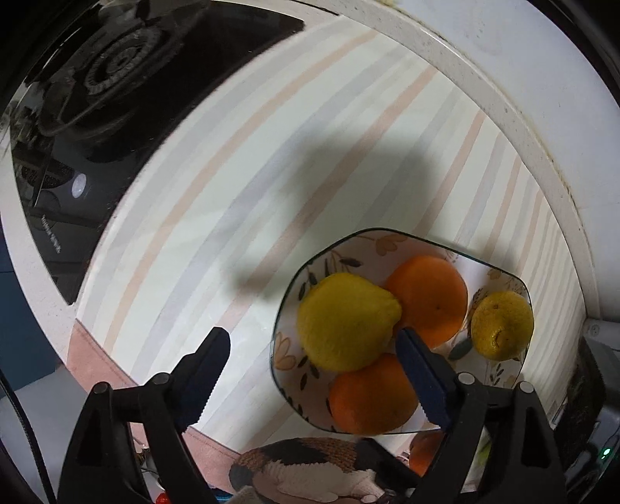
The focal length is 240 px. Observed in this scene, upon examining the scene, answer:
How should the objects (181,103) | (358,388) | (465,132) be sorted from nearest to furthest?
(358,388)
(181,103)
(465,132)

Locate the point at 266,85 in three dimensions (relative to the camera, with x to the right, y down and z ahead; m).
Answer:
(-0.041, -0.161, 0.169)

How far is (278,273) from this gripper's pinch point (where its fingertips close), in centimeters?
5.6

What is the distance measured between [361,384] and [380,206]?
0.433ft

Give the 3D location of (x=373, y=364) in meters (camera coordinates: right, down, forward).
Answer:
(0.038, 0.061, 0.132)

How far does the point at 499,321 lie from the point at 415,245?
9.4 cm

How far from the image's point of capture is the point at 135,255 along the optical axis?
159 millimetres

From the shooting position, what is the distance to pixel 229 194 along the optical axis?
16.8cm

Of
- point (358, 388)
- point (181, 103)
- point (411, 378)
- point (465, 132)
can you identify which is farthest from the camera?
point (465, 132)

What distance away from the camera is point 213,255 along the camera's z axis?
0.548ft

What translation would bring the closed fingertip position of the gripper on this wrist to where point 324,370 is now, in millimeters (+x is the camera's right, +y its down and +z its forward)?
(10, 46, 36)

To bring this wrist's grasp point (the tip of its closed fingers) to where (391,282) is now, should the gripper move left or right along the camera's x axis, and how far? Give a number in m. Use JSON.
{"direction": "right", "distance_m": 0.051}

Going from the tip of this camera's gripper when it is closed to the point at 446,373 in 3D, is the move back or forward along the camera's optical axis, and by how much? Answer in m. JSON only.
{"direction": "back", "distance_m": 0.058}

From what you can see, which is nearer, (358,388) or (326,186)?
(358,388)

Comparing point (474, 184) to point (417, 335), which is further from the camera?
point (474, 184)

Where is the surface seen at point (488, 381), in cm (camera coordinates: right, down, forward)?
(19.8, 13.2, 18.5)

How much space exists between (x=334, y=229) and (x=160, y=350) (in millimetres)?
177

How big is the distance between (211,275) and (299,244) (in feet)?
0.229

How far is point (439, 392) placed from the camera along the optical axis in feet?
0.219

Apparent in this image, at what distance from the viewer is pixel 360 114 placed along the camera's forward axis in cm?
17.8

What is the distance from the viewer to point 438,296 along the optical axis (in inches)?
5.00

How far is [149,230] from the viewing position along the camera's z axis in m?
0.161

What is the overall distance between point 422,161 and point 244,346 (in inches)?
8.58

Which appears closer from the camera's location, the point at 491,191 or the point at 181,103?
the point at 181,103

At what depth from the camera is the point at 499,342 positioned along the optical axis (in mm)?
135

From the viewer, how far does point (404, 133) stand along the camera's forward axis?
0.600 ft

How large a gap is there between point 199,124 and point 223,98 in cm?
3.3
